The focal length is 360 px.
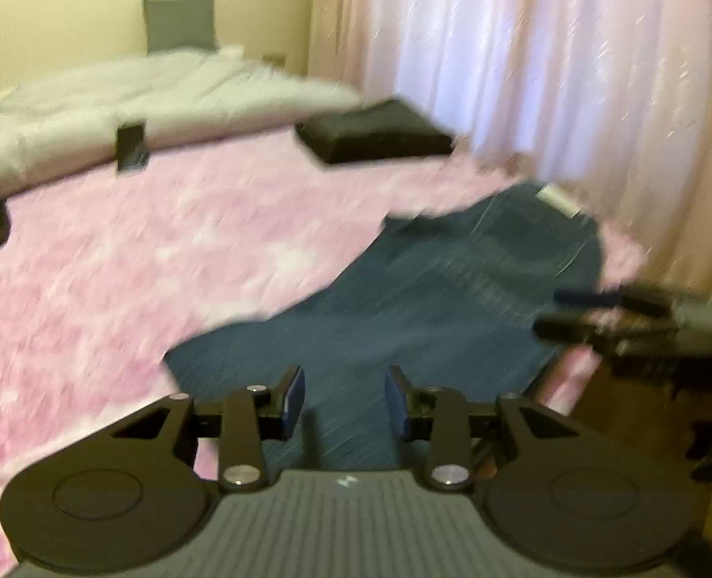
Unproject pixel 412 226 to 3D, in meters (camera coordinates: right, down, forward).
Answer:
(0.068, -0.076, 0.418)

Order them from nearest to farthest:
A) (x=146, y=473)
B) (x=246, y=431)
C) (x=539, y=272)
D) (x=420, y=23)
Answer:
(x=146, y=473) < (x=246, y=431) < (x=539, y=272) < (x=420, y=23)

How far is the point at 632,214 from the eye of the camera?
0.794 metres

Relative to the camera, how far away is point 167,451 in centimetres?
6.2

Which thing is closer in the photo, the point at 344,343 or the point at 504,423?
the point at 504,423

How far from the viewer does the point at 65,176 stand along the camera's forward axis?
581 mm

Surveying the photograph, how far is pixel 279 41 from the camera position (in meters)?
1.443

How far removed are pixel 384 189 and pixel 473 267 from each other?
11.56 inches

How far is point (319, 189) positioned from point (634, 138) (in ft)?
3.006

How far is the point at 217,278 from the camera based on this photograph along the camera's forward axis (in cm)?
36.8

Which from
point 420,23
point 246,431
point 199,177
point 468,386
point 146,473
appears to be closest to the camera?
point 146,473

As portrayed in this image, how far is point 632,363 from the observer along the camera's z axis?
160mm

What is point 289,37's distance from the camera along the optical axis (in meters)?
1.452

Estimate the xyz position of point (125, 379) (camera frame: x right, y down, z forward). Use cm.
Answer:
(-19.3, 7.6, 24.4)

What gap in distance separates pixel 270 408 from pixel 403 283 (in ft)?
0.827

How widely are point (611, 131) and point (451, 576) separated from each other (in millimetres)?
1152

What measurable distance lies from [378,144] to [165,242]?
473 mm

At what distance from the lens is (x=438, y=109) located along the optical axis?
119.6 centimetres

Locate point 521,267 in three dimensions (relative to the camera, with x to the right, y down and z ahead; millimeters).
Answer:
(191, -25, 375)

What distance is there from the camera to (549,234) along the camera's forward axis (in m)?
0.430

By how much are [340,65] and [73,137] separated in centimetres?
126.2

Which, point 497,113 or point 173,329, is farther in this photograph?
point 497,113

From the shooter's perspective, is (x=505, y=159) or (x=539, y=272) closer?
(x=539, y=272)
